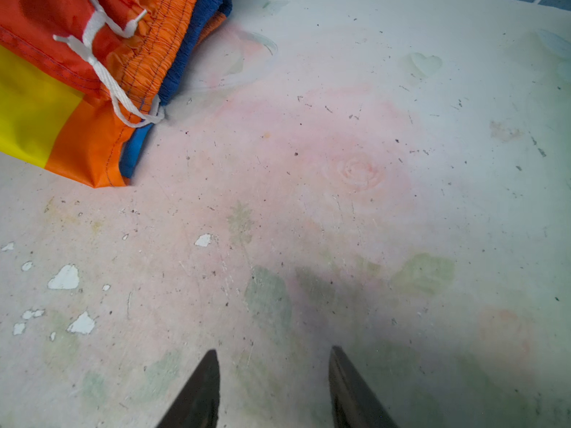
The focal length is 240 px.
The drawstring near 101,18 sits 188 millimeters from the camera.
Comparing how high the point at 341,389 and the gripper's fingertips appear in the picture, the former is lower.
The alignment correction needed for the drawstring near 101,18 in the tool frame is 127 millimeters left and 131 millimeters up.
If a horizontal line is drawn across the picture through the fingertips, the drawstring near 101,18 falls above it.
